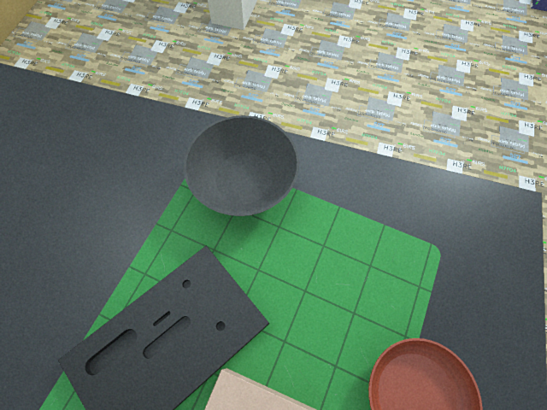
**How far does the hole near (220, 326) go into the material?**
0.8 centimetres.

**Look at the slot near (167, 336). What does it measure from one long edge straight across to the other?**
1.2 centimetres.

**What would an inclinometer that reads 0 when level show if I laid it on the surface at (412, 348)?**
46 deg.

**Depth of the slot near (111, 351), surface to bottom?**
1.0 centimetres.

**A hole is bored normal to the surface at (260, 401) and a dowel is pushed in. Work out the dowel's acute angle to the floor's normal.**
0 deg.

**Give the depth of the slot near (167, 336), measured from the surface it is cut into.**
0.7 centimetres.

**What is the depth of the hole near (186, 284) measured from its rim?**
0.6 centimetres.

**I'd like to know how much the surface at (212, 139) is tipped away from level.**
60 deg.

